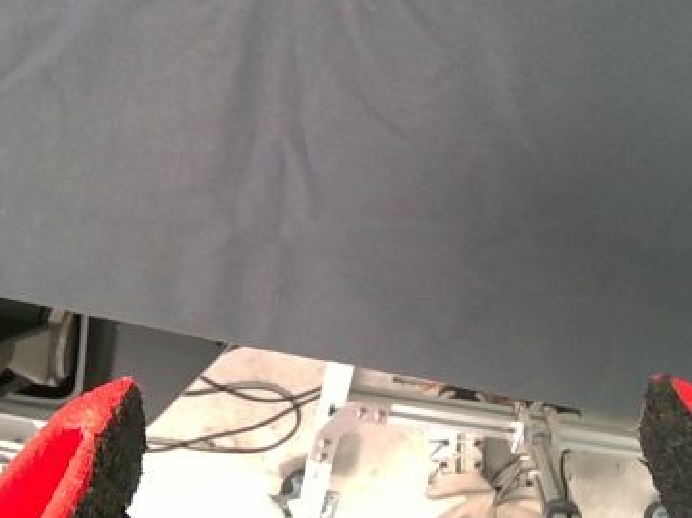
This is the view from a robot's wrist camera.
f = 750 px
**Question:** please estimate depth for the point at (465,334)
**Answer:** 29.8 centimeters

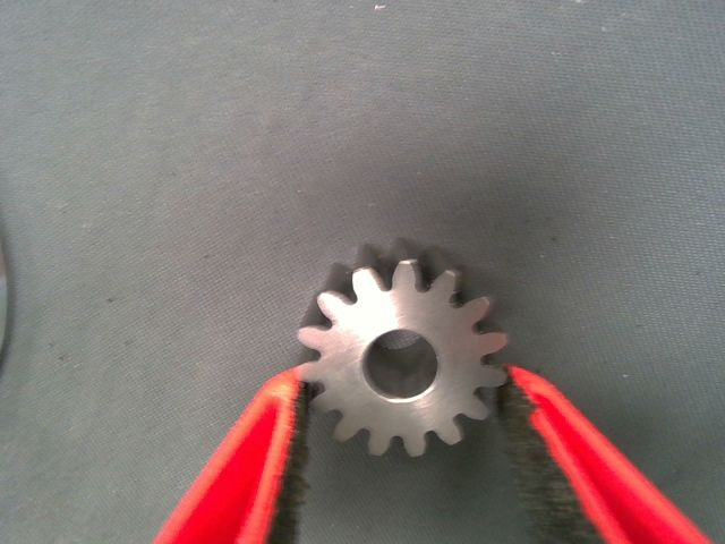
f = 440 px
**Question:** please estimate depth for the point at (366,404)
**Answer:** 8.9 centimeters

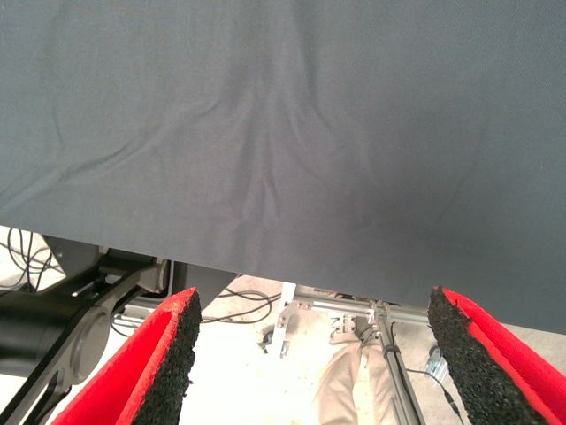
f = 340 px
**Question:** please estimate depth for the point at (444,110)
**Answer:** 24.1 centimeters

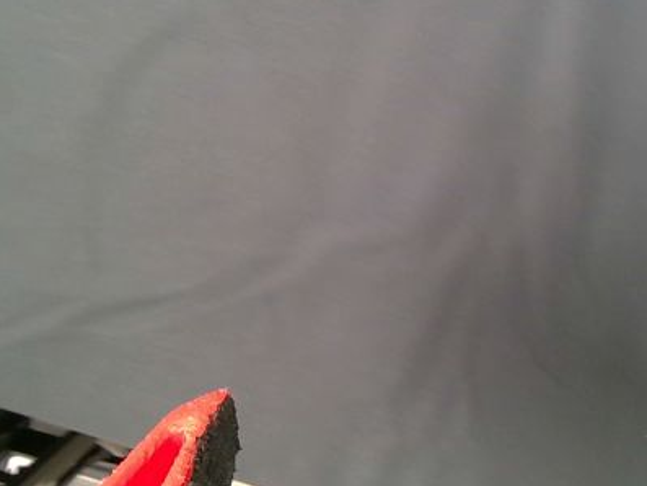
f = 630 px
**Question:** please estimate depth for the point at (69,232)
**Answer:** 25.9 centimeters

